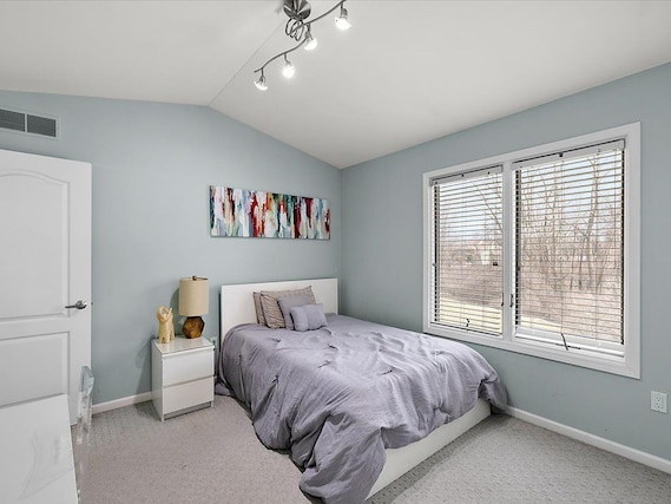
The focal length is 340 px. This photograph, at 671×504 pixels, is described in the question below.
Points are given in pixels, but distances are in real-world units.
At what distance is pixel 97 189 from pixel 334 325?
2.45 meters

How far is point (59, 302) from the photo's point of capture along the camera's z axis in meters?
2.45

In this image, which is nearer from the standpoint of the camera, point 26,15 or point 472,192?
point 26,15

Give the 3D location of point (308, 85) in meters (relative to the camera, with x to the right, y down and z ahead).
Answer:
(-0.22, -1.35, 2.74)

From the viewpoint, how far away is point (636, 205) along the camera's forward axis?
2.21 m

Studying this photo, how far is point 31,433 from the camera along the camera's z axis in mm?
1130

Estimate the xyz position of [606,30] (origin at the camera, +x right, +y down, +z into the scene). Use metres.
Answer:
(1.50, -1.23, 1.89)

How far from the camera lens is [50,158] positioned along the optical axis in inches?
95.3

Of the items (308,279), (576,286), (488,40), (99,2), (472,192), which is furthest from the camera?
(308,279)

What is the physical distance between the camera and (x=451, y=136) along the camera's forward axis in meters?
3.24

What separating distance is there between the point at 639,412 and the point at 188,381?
3.21m

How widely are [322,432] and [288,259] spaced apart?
2.30 metres

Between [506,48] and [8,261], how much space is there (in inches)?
140

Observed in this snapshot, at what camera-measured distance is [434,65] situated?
2342mm

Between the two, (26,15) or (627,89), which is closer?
(26,15)

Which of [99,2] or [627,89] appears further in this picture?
[627,89]

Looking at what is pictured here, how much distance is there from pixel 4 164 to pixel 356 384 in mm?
2754

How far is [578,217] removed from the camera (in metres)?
2.48

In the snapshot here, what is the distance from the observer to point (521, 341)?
2.77 meters

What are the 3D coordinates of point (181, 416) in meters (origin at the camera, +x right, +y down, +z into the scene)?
(-1.26, 1.33, 2.72)

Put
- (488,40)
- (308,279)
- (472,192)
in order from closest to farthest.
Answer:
(488,40) < (472,192) < (308,279)

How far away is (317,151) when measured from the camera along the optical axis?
404 centimetres

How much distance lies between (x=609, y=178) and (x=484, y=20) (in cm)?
139
